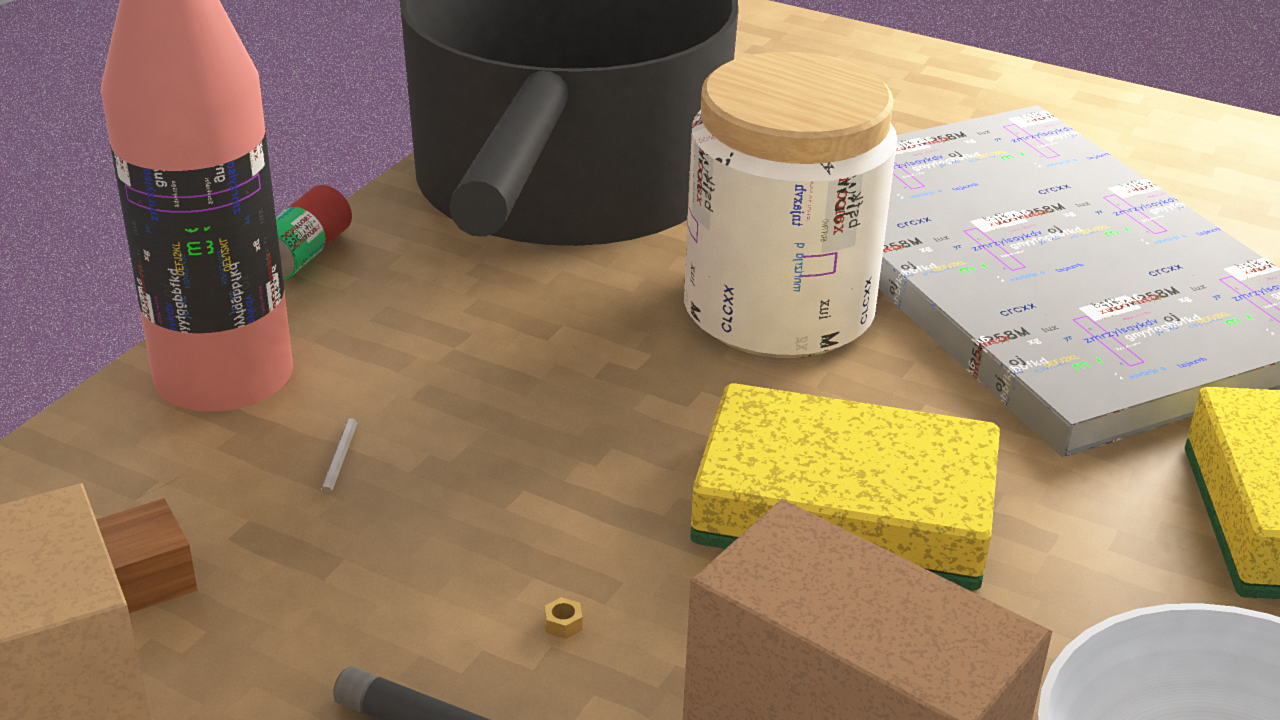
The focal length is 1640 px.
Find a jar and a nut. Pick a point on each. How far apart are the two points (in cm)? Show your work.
Jar: pixel (788, 203), depth ~ 68.5 cm
Nut: pixel (563, 610), depth ~ 59.6 cm
Gap in the image plane ~ 18.0 cm
Depth gap = 68.5 - 59.6 = 8.9 cm
Total distance = sqrt(gap in the image plane**2 + depth gap**2) = sqrt(18.0**2 + 8.9**2) = 20.1 cm
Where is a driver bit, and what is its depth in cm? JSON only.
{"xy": [339, 456], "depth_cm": 66.5}
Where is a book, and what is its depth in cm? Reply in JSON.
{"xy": [1072, 279], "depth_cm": 76.5}
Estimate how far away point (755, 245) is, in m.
0.701
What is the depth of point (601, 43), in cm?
92.4
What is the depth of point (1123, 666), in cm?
56.0
